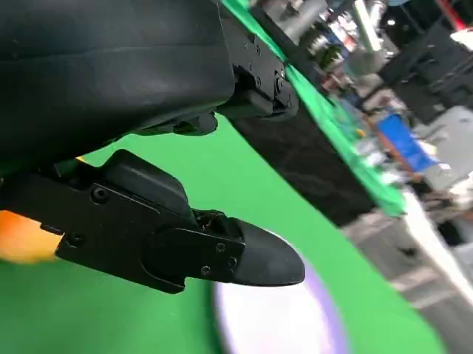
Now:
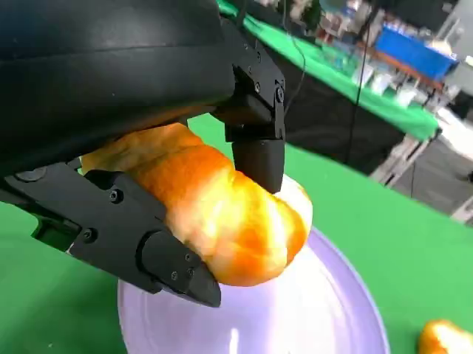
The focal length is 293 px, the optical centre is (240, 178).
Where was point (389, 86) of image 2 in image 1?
[379, 165]
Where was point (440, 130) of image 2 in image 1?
[405, 213]
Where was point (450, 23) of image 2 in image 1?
[437, 126]
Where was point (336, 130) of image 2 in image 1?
[325, 183]
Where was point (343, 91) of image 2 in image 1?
[344, 155]
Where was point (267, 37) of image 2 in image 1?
[299, 87]
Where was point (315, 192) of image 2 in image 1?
[313, 241]
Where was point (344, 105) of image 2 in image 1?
[339, 166]
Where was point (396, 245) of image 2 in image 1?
[358, 301]
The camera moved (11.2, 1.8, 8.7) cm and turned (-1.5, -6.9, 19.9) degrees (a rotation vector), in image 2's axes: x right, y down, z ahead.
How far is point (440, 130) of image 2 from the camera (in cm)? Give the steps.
Match in image 1: (405, 213)
Lens distortion: small
Corrected for the turn = (405, 213) rotated by (1.5, 6.9, -19.9) degrees = (455, 139)
Disparity in x = 455 - 440 = 15 px
Pixels from centre = 455 - 240 = 215 px
Depth = (focal length * move right - pixels from centre * move ahead) / disparity = (293 * 11.2 - 215 * 8.7) / 15 = (3281.6 - 1870.5) / 15 = 1411.1 / 15 = 94.1 cm
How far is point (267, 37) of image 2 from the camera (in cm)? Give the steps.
Match in image 1: (299, 87)
Lens distortion: small
Corrected for the turn = (299, 87) rotated by (1.5, 6.9, -19.9) degrees = (299, 55)
Disparity in x = 299 - 267 = 32 px
Pixels from centre = 299 - 240 = 59 px
Depth = (focal length * move right - pixels from centre * move ahead) / disparity = (293 * 11.2 - 59 * 8.7) / 32 = (3281.6 - 513.3) / 32 = 2768.3 / 32 = 86.5 cm
